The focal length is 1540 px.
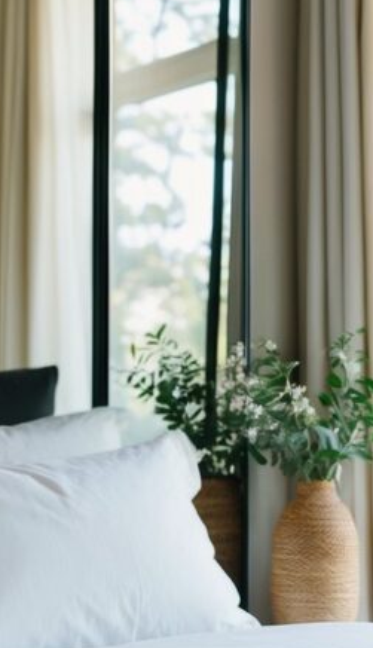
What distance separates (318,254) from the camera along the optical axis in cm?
395

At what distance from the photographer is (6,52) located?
356 cm

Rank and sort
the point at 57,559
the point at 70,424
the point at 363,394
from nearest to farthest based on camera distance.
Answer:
the point at 57,559, the point at 70,424, the point at 363,394

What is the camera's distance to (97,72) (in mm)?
3759

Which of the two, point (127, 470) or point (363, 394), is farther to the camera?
point (363, 394)

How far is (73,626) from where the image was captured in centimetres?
254

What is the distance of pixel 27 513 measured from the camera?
2.62 metres

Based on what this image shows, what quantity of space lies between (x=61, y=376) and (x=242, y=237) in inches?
25.5

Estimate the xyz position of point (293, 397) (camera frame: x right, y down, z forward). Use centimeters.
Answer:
(26, 18, 368)

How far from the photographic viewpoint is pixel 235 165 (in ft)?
12.9

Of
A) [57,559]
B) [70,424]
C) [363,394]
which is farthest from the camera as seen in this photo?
[363,394]

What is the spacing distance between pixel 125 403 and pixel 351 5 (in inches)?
45.7

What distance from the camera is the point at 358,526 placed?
3.81 m

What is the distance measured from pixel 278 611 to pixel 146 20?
1.48m

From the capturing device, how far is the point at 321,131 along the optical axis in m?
3.96

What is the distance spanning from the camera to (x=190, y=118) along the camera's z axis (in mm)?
3876

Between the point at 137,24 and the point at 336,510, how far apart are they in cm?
128

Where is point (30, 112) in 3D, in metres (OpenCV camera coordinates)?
(-0.36, -0.50, 3.61)

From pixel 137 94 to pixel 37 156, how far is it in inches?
13.3

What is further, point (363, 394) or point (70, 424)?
point (363, 394)

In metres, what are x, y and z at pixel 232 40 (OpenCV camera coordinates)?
(0.12, -0.73, 3.95)

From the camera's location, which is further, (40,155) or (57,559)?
(40,155)

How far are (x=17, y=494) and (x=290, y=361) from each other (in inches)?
58.5
